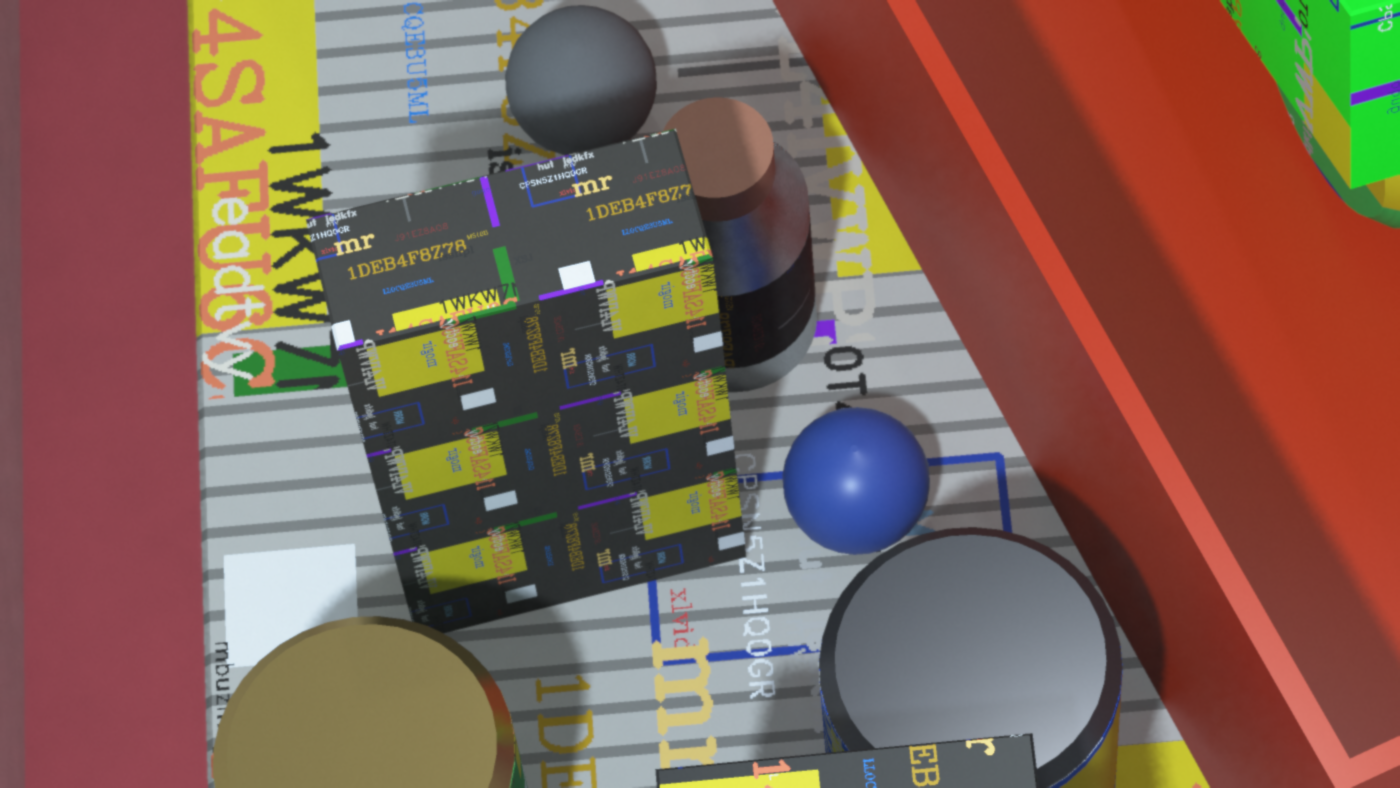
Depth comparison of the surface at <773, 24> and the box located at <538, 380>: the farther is the surface at <773, 24>.
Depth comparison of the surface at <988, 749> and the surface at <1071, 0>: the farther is the surface at <1071, 0>.
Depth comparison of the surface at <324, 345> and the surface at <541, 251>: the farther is the surface at <324, 345>.
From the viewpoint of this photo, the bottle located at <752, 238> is 4.1 feet away.
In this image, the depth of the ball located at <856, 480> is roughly 4.1 feet.
